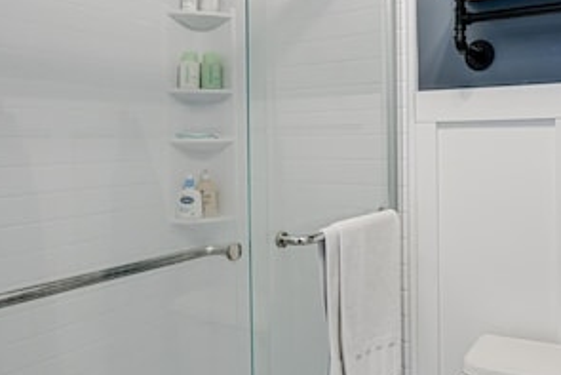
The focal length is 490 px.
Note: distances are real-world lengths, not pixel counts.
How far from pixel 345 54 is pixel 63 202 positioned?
777 millimetres

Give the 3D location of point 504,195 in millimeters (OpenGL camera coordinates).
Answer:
(583, -23, -1192)

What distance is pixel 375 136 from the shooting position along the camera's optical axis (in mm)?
1360

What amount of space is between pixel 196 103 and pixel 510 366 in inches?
40.4

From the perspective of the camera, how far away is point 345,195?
4.26 feet

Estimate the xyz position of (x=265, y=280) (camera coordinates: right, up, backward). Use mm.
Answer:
(-20, -215, -1222)

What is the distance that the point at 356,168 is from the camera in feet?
4.32

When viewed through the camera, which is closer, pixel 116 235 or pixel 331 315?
pixel 331 315

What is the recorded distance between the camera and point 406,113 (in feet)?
4.48

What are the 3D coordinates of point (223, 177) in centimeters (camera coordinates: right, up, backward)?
(-13, 3, -135)

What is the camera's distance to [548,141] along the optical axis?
1.11m

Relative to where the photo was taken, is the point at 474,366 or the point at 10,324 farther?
the point at 10,324

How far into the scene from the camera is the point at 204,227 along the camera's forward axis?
1472 mm

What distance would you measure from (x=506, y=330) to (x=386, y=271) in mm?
346

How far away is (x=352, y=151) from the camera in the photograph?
1.31 metres

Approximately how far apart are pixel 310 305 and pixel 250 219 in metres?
0.27

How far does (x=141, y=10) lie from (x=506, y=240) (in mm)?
1136

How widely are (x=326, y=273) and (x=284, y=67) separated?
1.63ft

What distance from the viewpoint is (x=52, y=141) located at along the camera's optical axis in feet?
4.38

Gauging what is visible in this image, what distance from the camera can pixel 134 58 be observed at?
1.40m

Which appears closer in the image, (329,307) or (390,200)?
(329,307)
